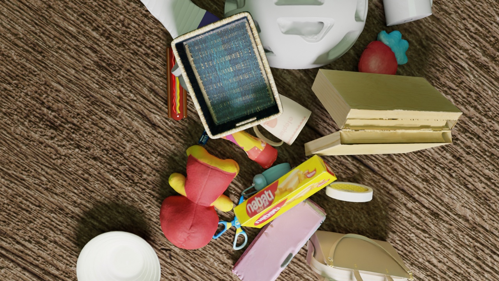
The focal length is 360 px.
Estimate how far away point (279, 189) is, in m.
0.696
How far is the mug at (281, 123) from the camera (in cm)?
73.7
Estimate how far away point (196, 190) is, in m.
0.695
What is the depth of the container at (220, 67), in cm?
64.0
